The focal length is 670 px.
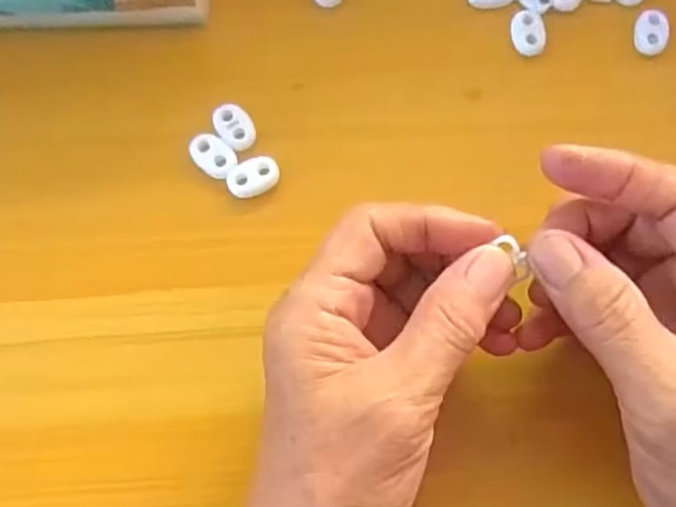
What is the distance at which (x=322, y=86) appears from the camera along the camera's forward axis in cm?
30.5

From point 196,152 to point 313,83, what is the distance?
62mm

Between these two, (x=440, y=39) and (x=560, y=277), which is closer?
(x=560, y=277)

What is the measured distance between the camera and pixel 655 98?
11.84 inches

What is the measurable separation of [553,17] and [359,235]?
0.166 metres

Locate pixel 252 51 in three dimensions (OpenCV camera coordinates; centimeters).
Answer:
(-3.9, -9.3, 30.9)

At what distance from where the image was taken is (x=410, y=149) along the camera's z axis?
305 millimetres

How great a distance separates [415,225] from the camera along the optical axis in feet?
0.730

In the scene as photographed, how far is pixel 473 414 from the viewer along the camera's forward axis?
0.261 m

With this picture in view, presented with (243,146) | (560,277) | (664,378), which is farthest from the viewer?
(243,146)

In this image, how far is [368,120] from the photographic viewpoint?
11.98 inches

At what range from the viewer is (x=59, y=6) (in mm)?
293

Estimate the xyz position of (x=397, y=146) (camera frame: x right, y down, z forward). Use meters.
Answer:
(0.027, -0.049, 0.304)

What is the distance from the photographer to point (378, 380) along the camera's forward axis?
0.200 m

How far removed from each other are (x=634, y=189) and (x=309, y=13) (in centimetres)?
17.7

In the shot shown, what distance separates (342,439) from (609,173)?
11.8cm

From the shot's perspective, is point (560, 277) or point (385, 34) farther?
point (385, 34)

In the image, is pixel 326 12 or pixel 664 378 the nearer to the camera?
pixel 664 378

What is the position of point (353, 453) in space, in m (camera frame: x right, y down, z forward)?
(0.005, 0.058, 0.195)

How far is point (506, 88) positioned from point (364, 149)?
0.237 ft

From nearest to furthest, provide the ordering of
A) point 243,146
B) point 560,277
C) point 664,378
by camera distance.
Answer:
point 664,378 < point 560,277 < point 243,146

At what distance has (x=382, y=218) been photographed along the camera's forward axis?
0.222 meters

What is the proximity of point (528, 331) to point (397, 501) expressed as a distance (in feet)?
0.263
